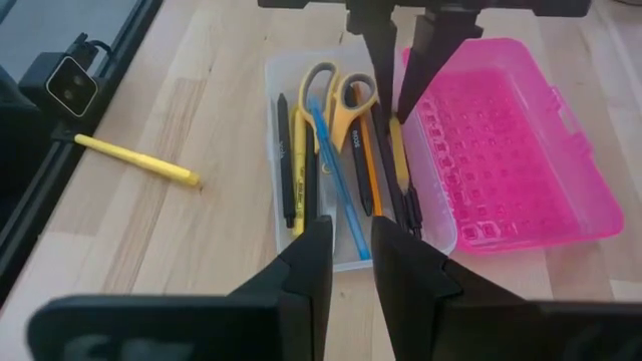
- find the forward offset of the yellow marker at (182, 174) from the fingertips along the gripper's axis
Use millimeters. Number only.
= 167
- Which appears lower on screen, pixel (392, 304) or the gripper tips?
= pixel (392, 304)
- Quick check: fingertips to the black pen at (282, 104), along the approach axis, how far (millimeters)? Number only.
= 232
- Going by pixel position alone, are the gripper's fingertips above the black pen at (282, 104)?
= no
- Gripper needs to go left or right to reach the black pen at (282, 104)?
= left
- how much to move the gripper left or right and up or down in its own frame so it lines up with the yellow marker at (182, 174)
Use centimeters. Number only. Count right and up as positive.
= -13.0, -3.9
